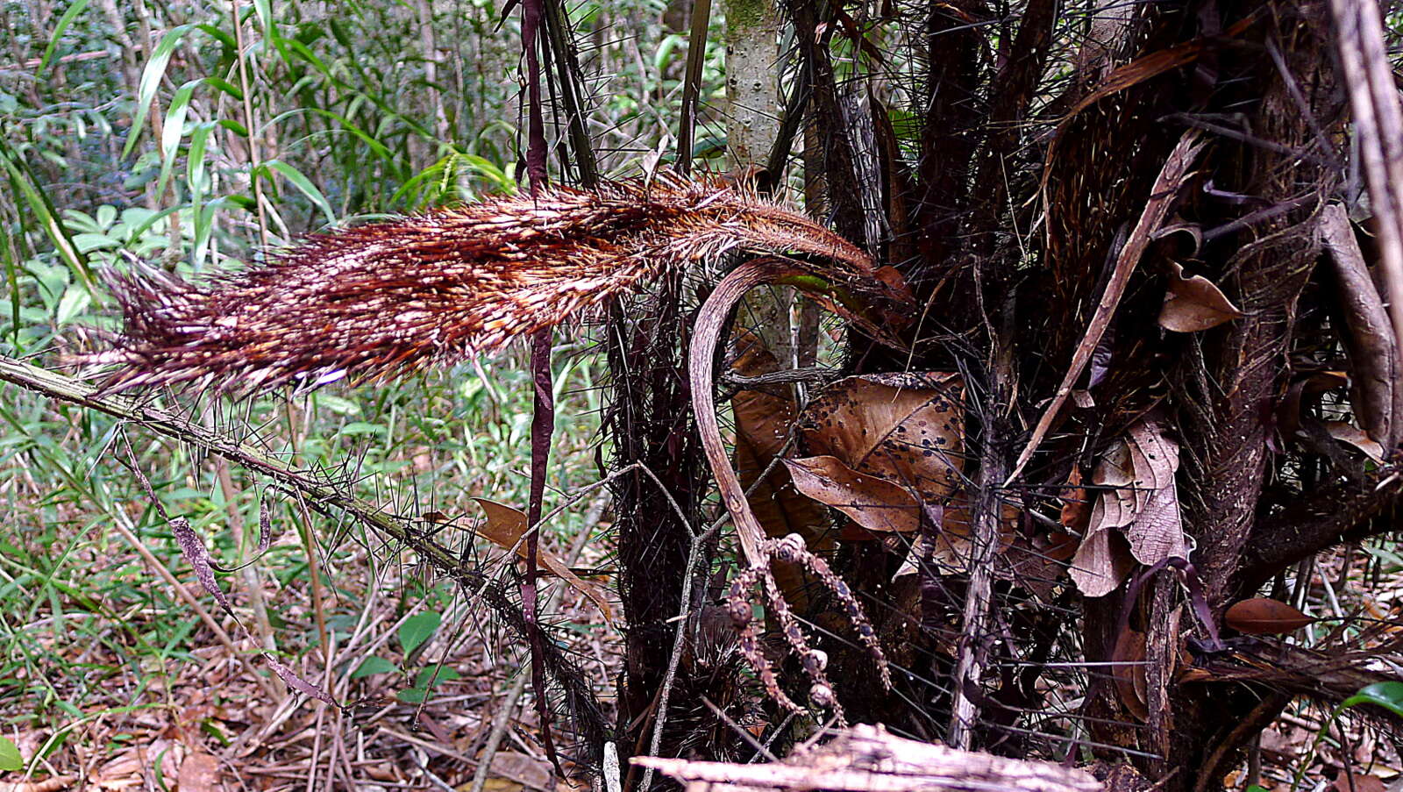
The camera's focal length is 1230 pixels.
1. What distance separates the green bamboo leaf at (153,81) from the dry brown stick at (979,567)?
(a) 23.2in
(b) 43.0in
b
2. Does point (1128,241) lie beyond 70in of the camera?
(a) Yes
(b) No
b
3. What's the distance from my viewpoint to the green bamboo leaf at (153,81)?
(a) 122.3in
(b) 81.8in
(c) 182.7in
(d) 54.8in
d
4. How far is point (1188,17) from me, looking through this camera?
(a) 16.6in
(b) 30.6in
b
5. From the camera, how far is the dry brown stick at (979,567)?
(a) 335.0in
(b) 33.0in
(c) 71.4in
(d) 154.7in
b
